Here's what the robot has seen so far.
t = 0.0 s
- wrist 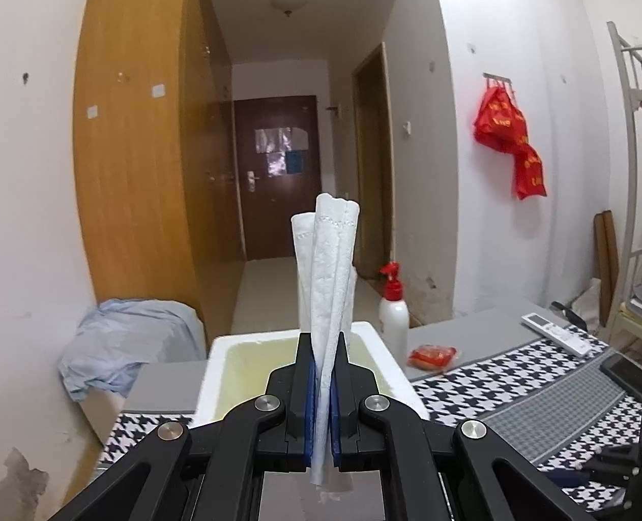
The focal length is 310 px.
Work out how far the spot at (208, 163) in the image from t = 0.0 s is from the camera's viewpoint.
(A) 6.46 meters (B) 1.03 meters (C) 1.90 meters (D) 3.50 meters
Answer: (C) 1.90 meters
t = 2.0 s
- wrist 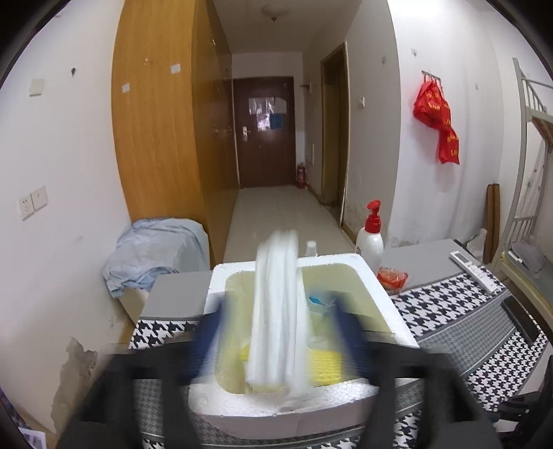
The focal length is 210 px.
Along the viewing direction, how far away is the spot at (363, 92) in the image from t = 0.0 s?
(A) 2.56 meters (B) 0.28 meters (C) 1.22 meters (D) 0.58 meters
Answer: (A) 2.56 meters
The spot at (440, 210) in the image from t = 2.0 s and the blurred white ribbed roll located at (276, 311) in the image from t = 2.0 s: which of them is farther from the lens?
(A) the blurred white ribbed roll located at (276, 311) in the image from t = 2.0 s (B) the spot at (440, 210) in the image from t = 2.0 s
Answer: (B) the spot at (440, 210) in the image from t = 2.0 s
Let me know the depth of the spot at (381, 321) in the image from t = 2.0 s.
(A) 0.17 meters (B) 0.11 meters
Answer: (A) 0.17 meters
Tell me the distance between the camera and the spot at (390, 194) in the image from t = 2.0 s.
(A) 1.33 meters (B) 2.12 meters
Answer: (A) 1.33 meters
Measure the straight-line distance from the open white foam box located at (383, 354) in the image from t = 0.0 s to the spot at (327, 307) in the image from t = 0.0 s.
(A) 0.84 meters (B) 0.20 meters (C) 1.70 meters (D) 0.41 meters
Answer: (B) 0.20 meters
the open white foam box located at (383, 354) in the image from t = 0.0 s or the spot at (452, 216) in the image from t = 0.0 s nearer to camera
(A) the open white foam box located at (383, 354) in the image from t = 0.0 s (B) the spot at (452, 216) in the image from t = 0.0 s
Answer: (A) the open white foam box located at (383, 354) in the image from t = 0.0 s
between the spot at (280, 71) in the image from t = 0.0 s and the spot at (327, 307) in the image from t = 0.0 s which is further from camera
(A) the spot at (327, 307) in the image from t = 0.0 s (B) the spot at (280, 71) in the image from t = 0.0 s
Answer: (B) the spot at (280, 71) in the image from t = 0.0 s
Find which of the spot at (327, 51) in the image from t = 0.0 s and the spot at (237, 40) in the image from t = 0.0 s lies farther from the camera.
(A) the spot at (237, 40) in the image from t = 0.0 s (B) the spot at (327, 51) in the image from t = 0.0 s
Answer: (B) the spot at (327, 51) in the image from t = 0.0 s
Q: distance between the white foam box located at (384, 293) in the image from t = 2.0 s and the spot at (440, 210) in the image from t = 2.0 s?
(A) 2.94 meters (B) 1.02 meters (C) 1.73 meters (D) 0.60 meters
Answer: (C) 1.73 meters
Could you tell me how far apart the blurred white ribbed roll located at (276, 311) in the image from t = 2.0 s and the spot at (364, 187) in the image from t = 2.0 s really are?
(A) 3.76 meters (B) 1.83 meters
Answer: (B) 1.83 meters
